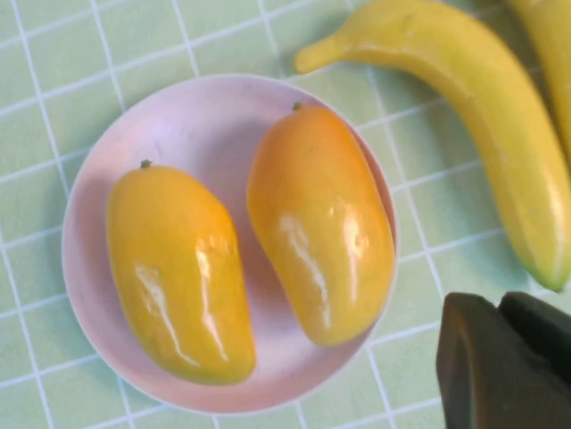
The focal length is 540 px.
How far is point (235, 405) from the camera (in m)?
0.308
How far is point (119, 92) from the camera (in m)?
0.332
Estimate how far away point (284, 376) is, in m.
0.308
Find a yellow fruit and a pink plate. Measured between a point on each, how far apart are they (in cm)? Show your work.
Yellow fruit: at (171, 234), depth: about 25.7 cm
Pink plate: at (201, 127), depth: about 31.9 cm
Difference across the image: about 6.2 cm
Depth difference = 31.9 - 25.7 = 6.2 cm
Distance = sqrt(difference across the image^2 + depth difference^2) = sqrt(6.2^2 + 6.2^2) = 8.8 cm
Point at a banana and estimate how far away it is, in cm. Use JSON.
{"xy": [431, 40], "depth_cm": 27.2}
